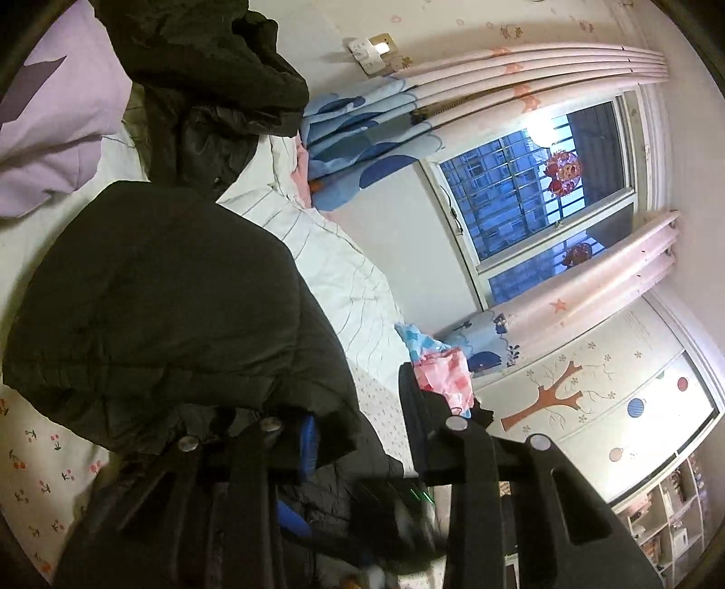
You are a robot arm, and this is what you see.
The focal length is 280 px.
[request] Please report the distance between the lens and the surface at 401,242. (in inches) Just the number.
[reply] 43.2
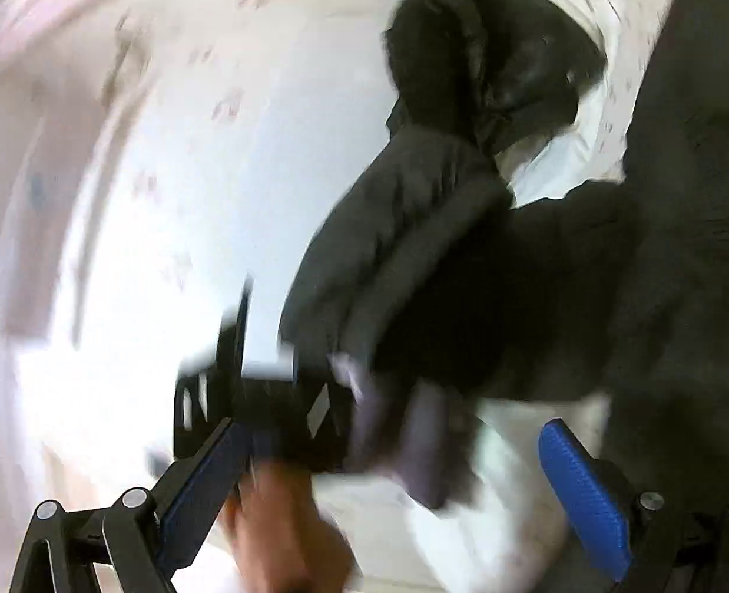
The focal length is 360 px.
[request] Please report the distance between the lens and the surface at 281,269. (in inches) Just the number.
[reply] 35.0
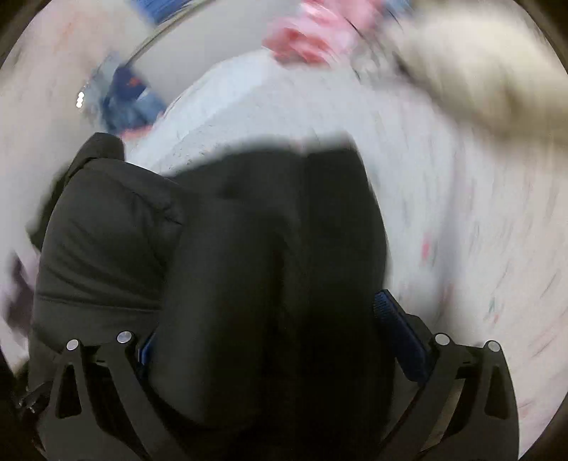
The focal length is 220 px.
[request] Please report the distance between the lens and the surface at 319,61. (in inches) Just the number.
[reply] 17.6
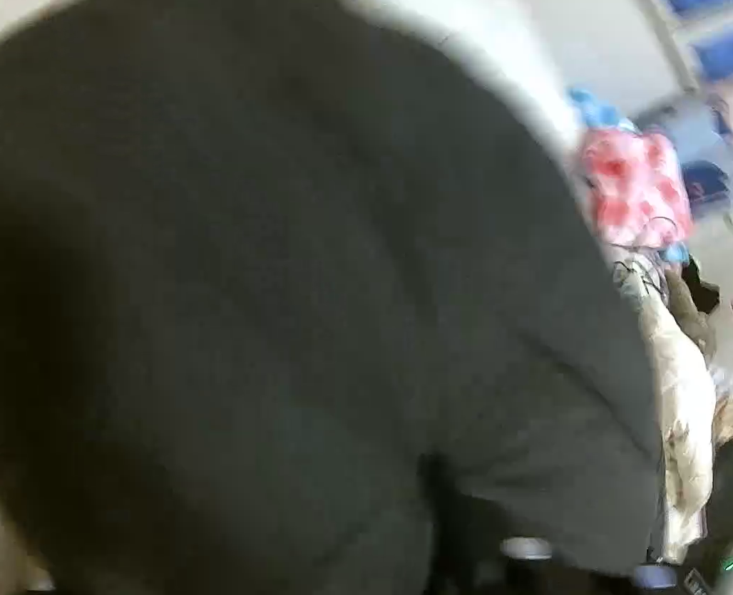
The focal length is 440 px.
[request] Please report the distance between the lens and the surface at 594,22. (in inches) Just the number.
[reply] 34.5
